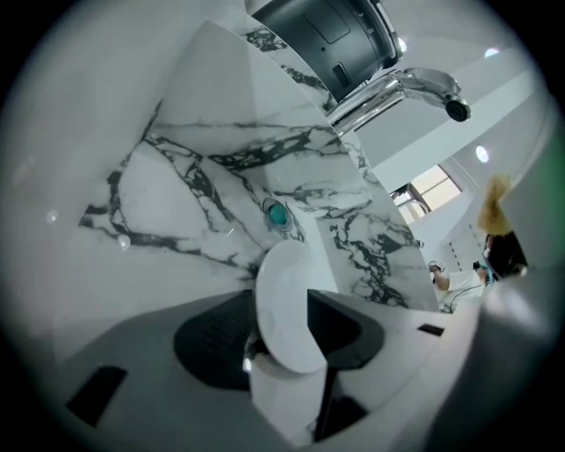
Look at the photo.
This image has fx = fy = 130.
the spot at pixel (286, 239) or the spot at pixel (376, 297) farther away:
The spot at pixel (376, 297).
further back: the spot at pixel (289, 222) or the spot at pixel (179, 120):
The spot at pixel (289, 222).
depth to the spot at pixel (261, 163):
17 cm.
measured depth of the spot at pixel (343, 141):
22 cm.
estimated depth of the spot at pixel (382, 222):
25 cm.
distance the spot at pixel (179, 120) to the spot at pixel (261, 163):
11 cm.
